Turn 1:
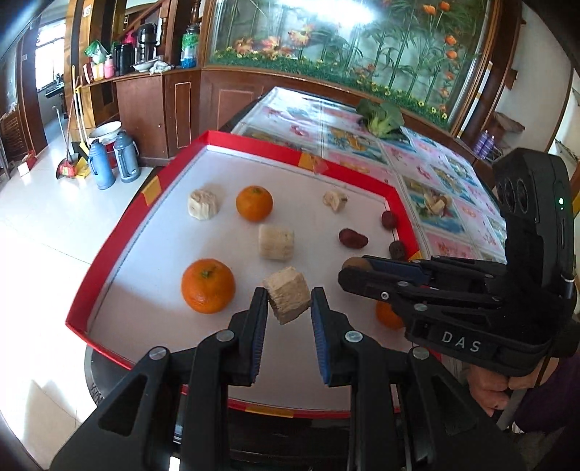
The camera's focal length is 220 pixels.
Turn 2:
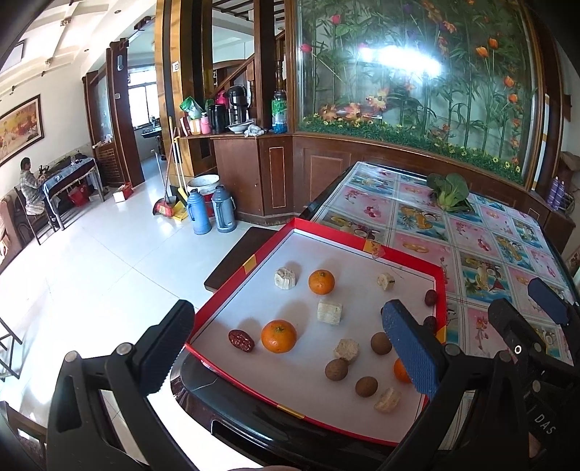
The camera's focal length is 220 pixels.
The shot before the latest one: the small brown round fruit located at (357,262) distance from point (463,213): 0.356 metres
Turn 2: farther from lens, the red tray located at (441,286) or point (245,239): point (245,239)
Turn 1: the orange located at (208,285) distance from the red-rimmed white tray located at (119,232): 0.088 metres
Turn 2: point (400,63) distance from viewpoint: 0.897 metres
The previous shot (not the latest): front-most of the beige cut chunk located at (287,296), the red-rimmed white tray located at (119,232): the beige cut chunk
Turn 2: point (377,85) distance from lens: 1.048 metres
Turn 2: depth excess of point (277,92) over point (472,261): 0.924 metres
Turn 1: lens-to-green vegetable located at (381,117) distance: 0.445 metres
